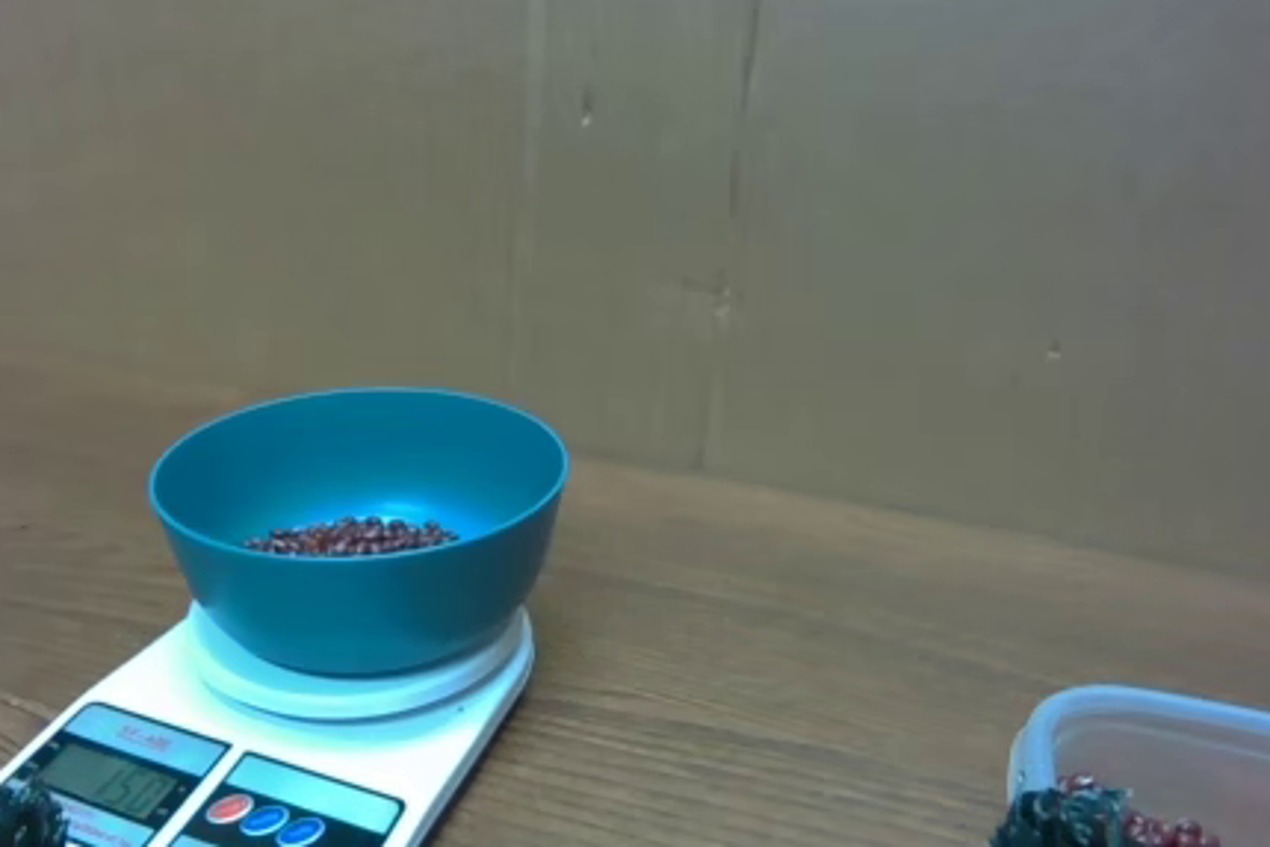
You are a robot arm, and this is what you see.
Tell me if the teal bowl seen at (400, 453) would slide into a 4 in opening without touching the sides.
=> No
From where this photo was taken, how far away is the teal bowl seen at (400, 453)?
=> 19 in
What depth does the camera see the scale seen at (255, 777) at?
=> 13 in
